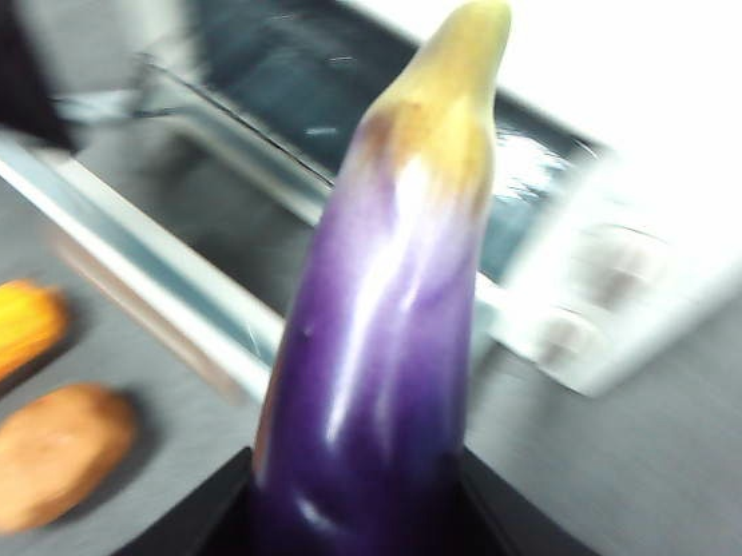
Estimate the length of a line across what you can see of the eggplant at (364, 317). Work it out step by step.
Physical size ≈ 2.8 cm
Edge pixels: (291, 310), (470, 329)
Size in pixels = √((470 − 291)² + (329 − 310)²) = 180 px
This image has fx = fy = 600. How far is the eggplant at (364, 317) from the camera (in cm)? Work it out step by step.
Depth = focal length × physical size ÷ size in pixels = 600 × 2.8 ÷ 180 = 9.3 cm
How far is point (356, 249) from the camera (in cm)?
9.2
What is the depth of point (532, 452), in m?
0.382
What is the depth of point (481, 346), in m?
0.410
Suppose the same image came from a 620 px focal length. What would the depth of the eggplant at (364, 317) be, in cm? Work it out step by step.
Depth = focal length × physical size ÷ size in pixels = 620 × 2.8 ÷ 180 = 9.6 cm
